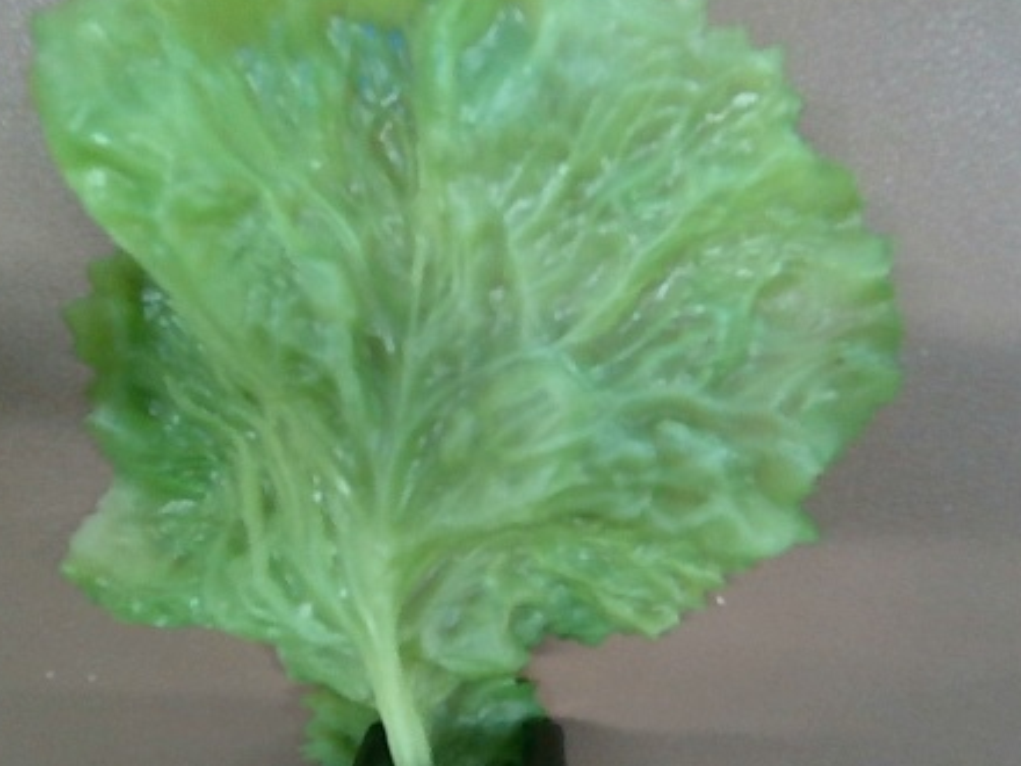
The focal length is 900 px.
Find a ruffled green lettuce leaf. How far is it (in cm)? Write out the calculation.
Position in the image: (453, 356)
Edges: (49, 146), (712, 590)
Size in pixels = √((712 - 49)² + (590 - 146)²) = 798 px
Actual size ≈ 11.6 cm
Distance = focal length · actual size / size in pixels = 900 · 11.6 / 798 = 13.1 cm
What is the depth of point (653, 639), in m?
0.15
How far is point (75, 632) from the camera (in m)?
0.15
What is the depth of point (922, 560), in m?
0.15
